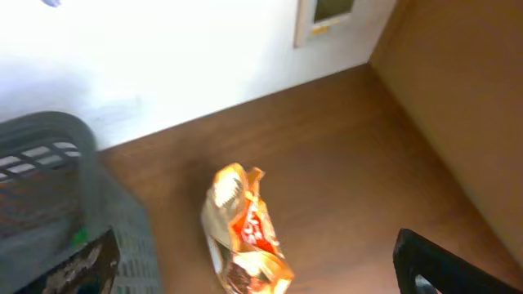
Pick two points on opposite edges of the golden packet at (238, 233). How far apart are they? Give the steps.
Physical size ≈ 10.8 cm
Edges: (208, 243), (271, 224)
Size in the image = √((271 − 208)² + (243 − 224)²) = 66 px
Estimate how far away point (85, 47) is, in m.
0.380
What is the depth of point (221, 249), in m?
0.410
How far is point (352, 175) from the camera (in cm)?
56.2
